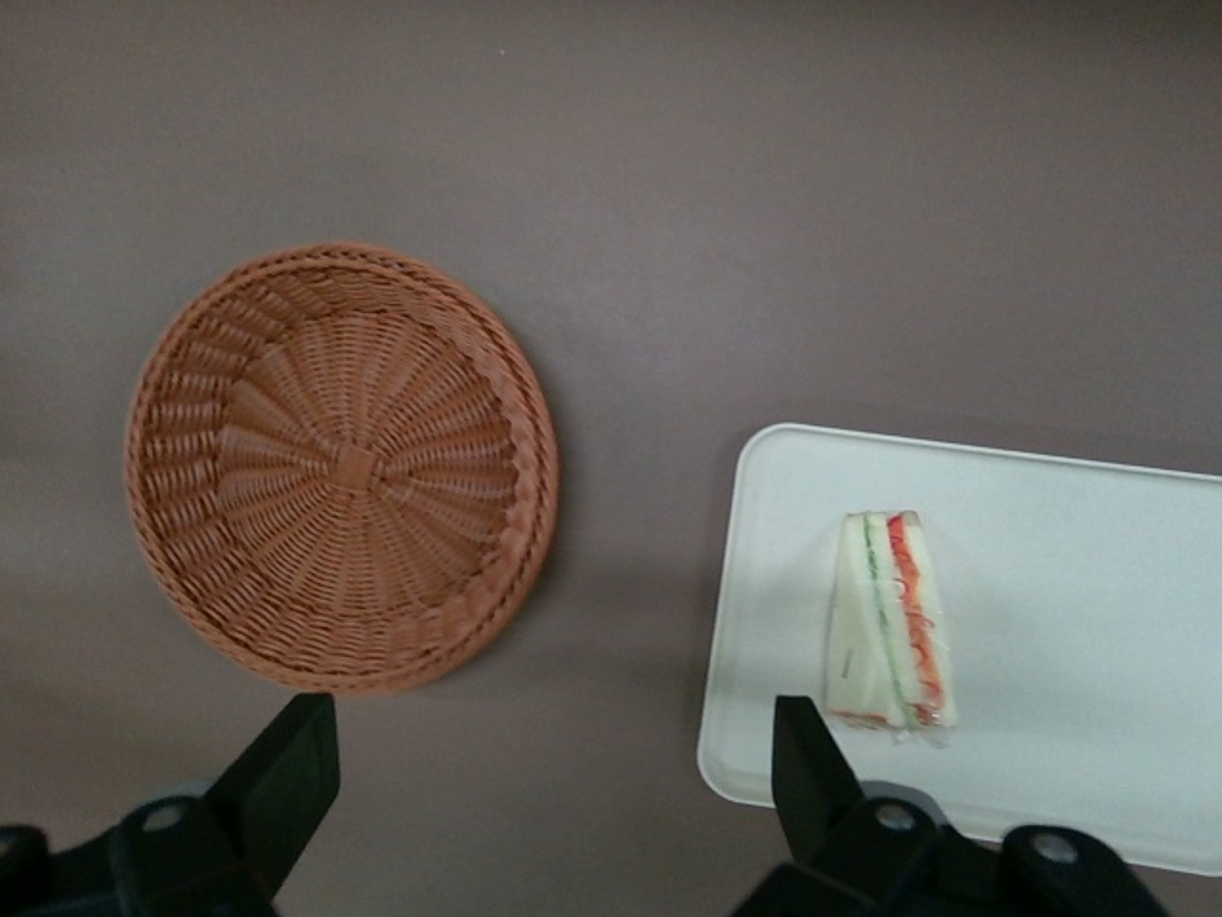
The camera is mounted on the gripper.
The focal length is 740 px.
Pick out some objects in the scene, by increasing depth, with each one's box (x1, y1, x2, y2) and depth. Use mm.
1. wrapped sandwich: [827, 512, 959, 730], 446 mm
2. white tray: [699, 424, 1222, 875], 495 mm
3. brown wicker basket: [126, 243, 558, 693], 514 mm

